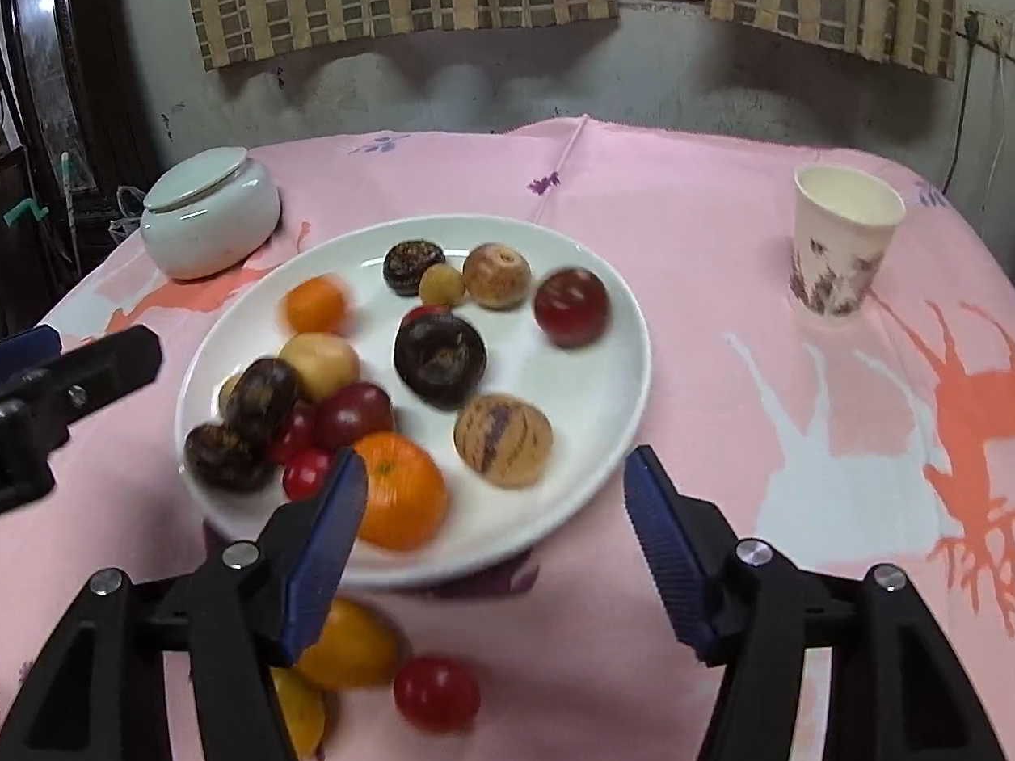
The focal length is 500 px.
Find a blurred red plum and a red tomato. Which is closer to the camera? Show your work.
Blurred red plum: at (570, 304), depth ≈ 25.3 cm
Red tomato: at (437, 693), depth ≈ 13.3 cm
Comparison: 13.3 < 25.3
Closer to the camera: red tomato
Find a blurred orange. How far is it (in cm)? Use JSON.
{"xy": [314, 304], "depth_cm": 26.7}
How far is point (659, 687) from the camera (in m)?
0.143
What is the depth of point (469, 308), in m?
0.308
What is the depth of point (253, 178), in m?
0.386
